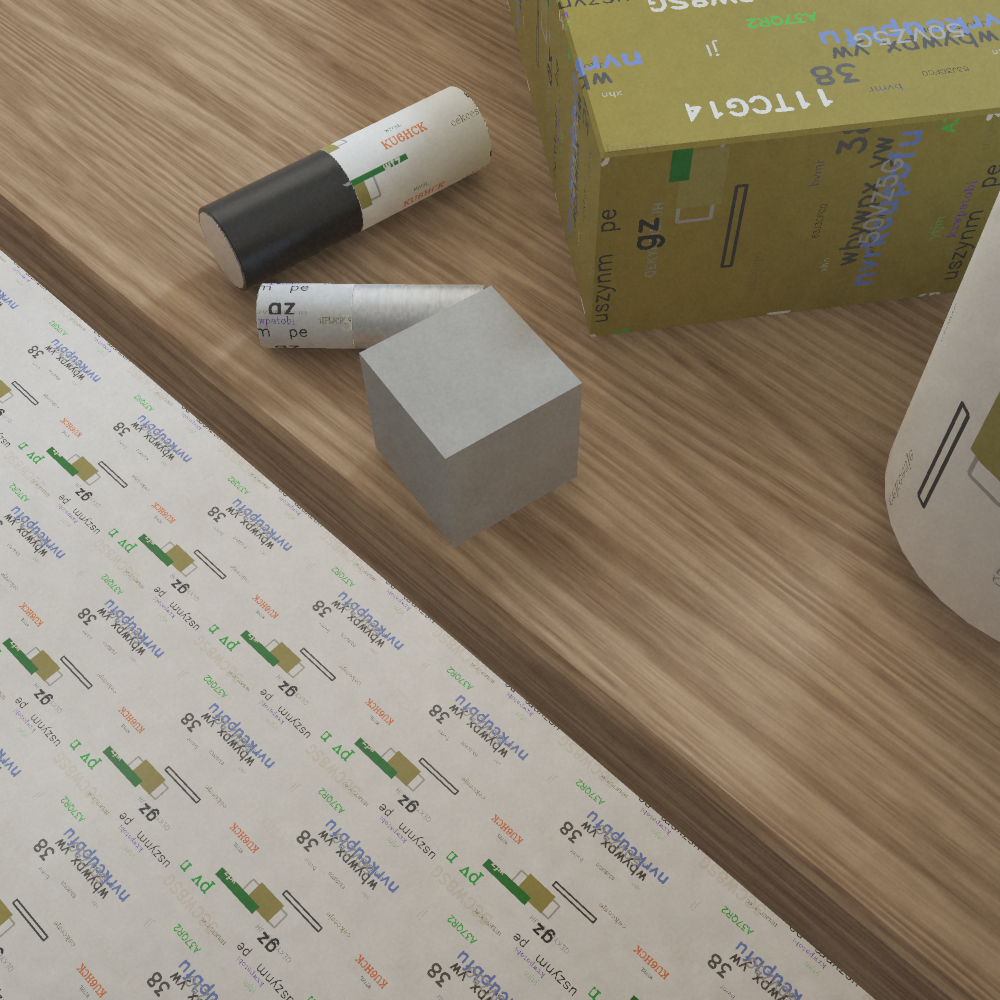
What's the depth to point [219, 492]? Approximately 1200 millimetres.
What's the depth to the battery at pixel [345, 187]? Approximately 278 millimetres.
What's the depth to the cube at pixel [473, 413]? Approximately 224 millimetres.
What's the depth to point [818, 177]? Approximately 244 millimetres.
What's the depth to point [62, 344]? Approximately 1312 millimetres.
